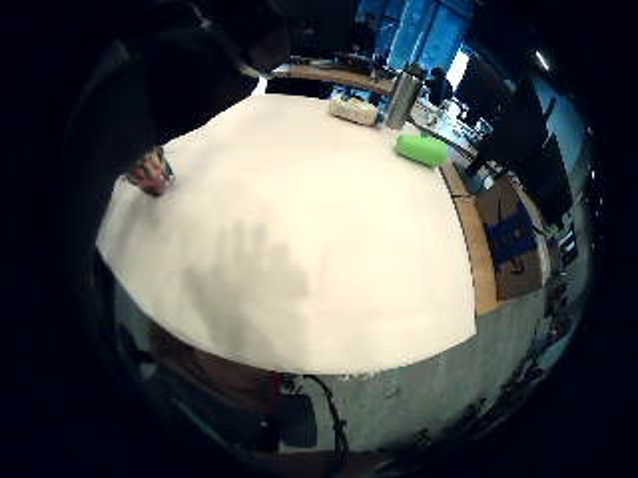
The spot at column 443, row 230 or the spot at column 228, row 243: which one is nearer the camera? spot at column 228, row 243
Say the depth of the spot at column 288, row 158. Report lengths in centimetres. Leave out the unit. 28.6
Is the spot at column 298, row 345 in front of the spot at column 407, row 198, as seen from the camera? Yep.
how far away is the spot at column 218, row 313 from the camera in this shot
Report lengths in centimetres. Leave out the unit. 16.3
Give me the depth of the spot at column 343, row 110. Report lengths in centimetres. Leave out the unit. 38.8
Now find how far the spot at column 218, row 313 is from the spot at column 443, row 230. Report lengths in centimetres. Leave out the unit. 43.5
Say how far the spot at column 228, row 243 is from the spot at column 343, row 110. Report lengths in centimetres. Leave out the unit. 44.5
